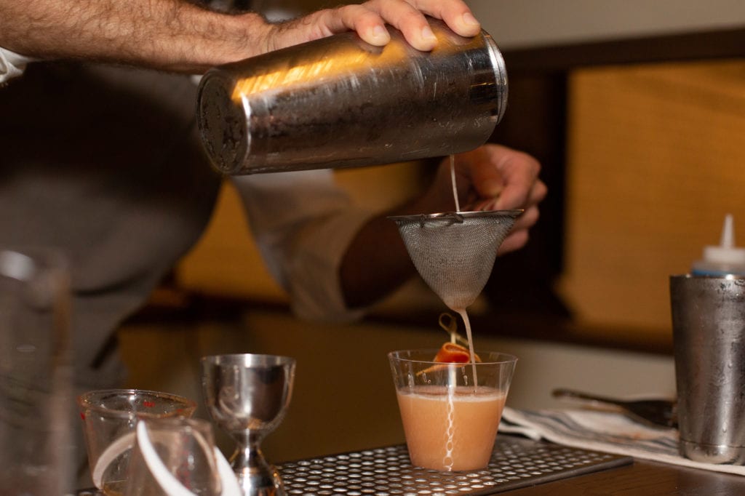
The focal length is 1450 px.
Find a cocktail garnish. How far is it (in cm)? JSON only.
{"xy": [450, 357], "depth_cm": 90.1}
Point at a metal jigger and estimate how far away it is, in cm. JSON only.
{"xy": [249, 410], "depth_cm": 74.2}
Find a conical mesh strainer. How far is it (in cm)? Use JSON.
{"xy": [455, 250], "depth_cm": 90.4}
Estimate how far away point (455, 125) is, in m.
0.824
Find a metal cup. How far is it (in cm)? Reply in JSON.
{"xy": [351, 102], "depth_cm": 77.4}
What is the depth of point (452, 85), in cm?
81.0
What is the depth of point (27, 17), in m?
0.840
